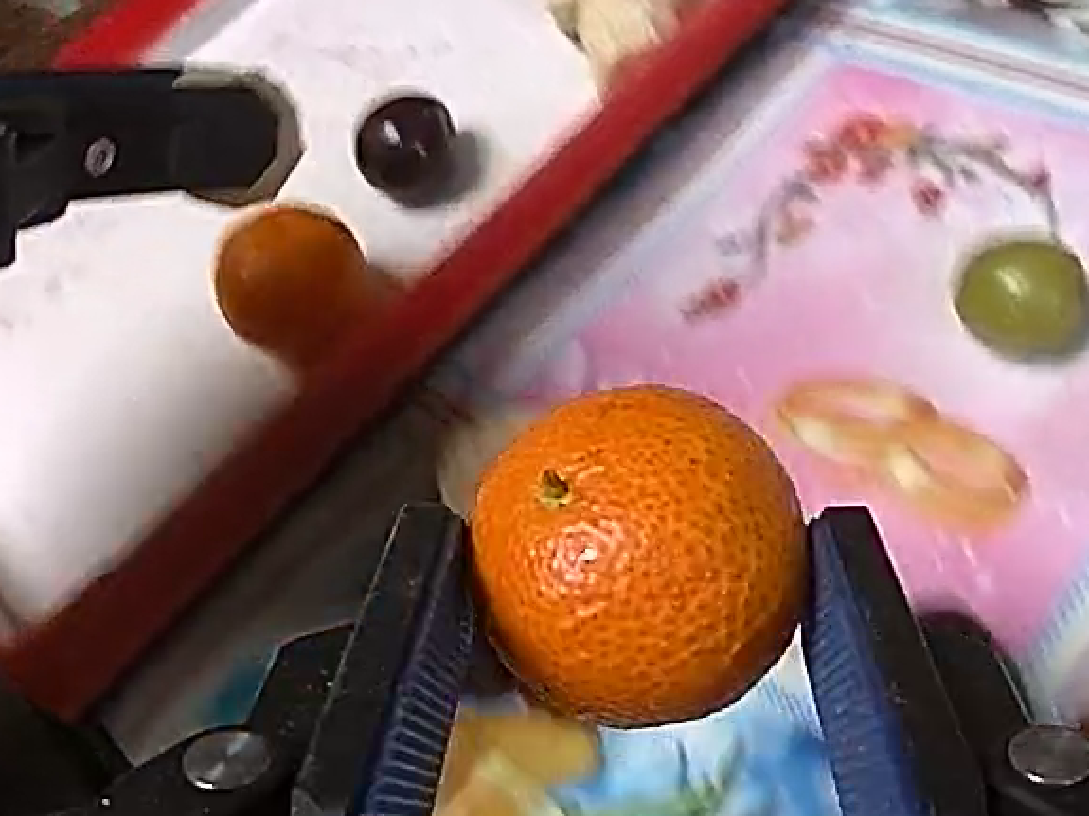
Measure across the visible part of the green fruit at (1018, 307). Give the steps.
True size ≈ 2.5 cm
Opposite edges: (982, 344), (1074, 251)
Apparent size = √((1074 - 982)² + (344 - 251)²) = 131 px
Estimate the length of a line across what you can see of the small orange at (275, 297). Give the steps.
True size ≈ 3.6 cm
Opposite edges: (242, 341), (338, 219)
Apparent size = √((338 - 242)² + (341 - 219)²) = 155 px
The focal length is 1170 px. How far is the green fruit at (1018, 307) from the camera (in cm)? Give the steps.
Depth = focal length × true size / apparent size = 1170 × 2.5 / 131 = 22.3 cm
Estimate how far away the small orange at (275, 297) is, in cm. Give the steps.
Depth = focal length × true size / apparent size = 1170 × 3.6 / 155 = 27.2 cm
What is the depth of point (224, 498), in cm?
22.4
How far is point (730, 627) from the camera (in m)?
0.106
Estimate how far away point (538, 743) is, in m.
0.194
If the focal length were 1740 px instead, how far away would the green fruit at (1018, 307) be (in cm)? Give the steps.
Depth = focal length × true size / apparent size = 1740 × 2.5 / 131 = 33.2 cm
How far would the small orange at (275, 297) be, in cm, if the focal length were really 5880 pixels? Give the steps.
Depth = focal length × true size / apparent size = 5880 × 3.6 / 155 = 136.6 cm
